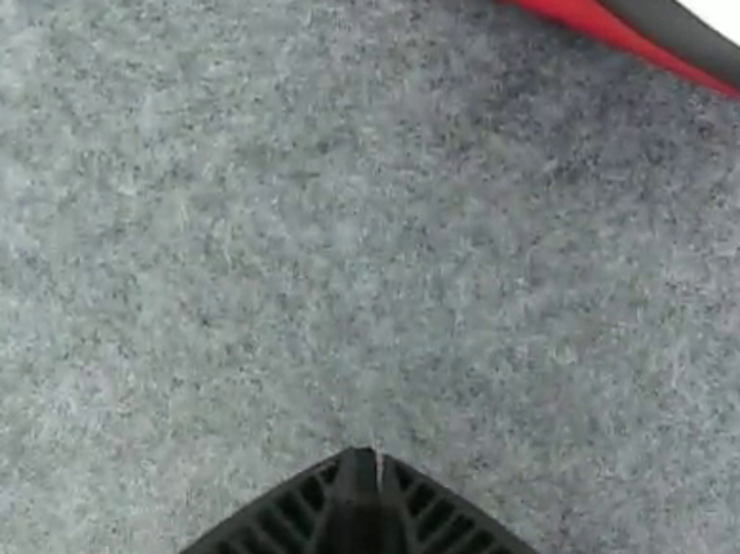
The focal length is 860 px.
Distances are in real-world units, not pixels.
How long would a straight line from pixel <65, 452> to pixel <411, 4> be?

15.1 centimeters

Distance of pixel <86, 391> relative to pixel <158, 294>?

3.3 centimeters

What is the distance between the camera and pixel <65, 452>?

23.7 centimeters

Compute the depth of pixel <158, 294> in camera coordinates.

23.4 centimeters

